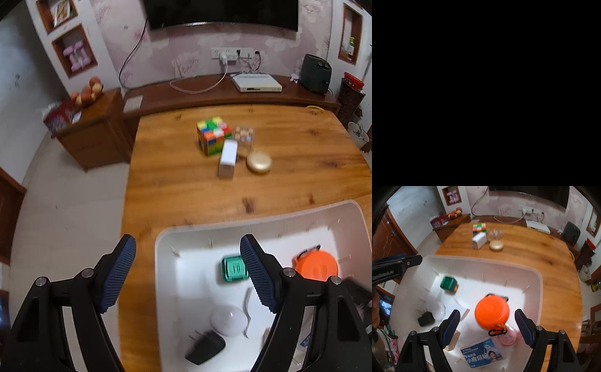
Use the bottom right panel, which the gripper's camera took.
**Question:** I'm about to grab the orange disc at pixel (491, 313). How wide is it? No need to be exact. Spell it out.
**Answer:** seventy-one millimetres

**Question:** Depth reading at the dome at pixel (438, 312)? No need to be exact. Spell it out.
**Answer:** two hundred one millimetres

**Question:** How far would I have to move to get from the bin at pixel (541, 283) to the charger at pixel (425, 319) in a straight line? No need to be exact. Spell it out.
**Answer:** two hundred ninety millimetres

